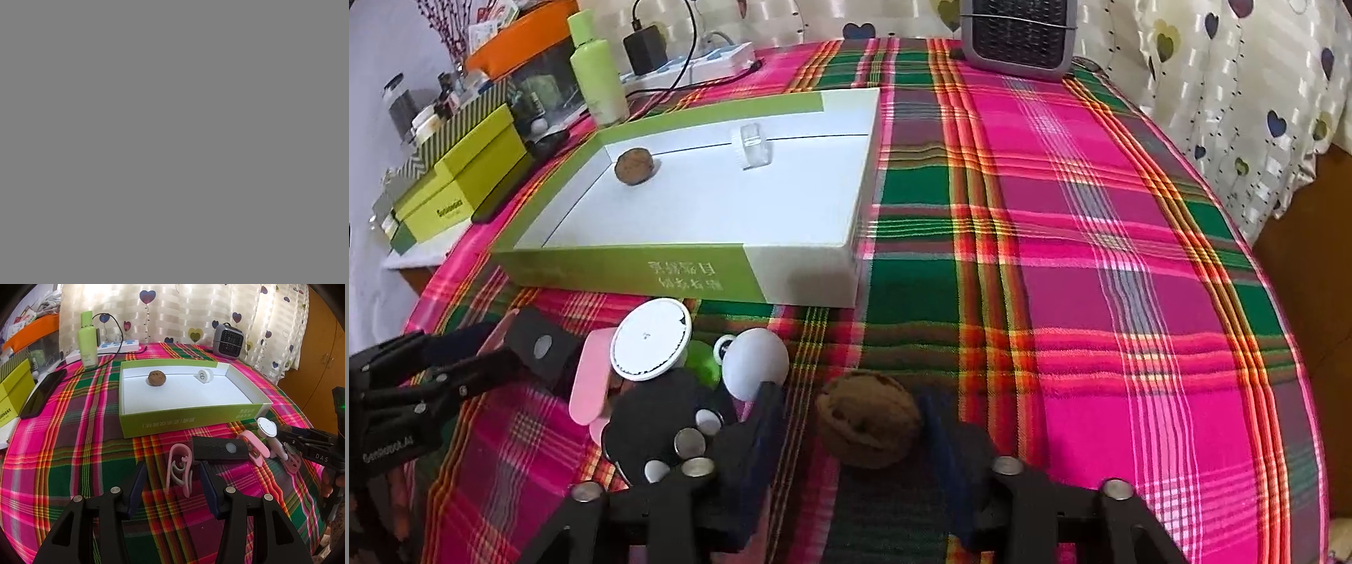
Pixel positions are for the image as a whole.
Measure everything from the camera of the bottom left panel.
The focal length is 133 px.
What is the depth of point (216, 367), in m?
0.264
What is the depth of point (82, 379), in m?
0.221
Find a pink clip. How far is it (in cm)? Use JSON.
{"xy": [180, 467], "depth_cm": 12.3}
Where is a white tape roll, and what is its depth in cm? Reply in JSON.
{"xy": [205, 376], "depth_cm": 23.0}
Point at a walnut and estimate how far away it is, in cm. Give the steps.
Location: (157, 378)
Edge pixels: (146, 378), (166, 378)
Span in the image = 166 - 146 = 20 px
Physical span ≈ 3.1 cm
Depth = focal length · physical span / span in the image = 133 · 3.1 / 20 = 20.6 cm
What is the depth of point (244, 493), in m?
0.116
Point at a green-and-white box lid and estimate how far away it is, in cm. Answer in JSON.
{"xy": [164, 424], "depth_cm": 14.3}
